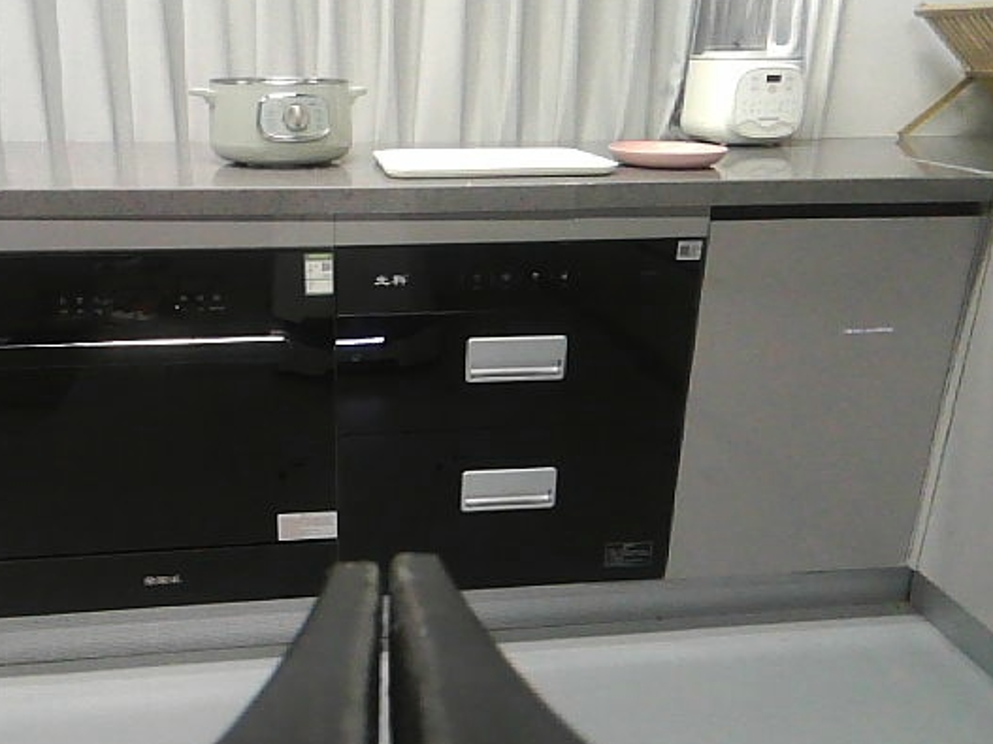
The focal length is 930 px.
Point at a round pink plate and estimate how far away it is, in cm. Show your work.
Position in the image: (666, 155)
Endpoints: (613, 154), (724, 154)
Size in pixels = 724 - 613 = 111 px
True size ≈ 18.0 cm
Depth = focal length × true size / size in pixels = 930 × 18.0 / 111 = 150.8 cm
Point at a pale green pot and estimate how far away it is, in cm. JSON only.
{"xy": [279, 119], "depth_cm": 148.6}
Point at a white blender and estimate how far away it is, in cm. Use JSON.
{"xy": [745, 66], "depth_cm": 178.7}
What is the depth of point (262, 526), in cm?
154.7
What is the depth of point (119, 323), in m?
1.396
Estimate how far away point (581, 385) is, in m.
1.530
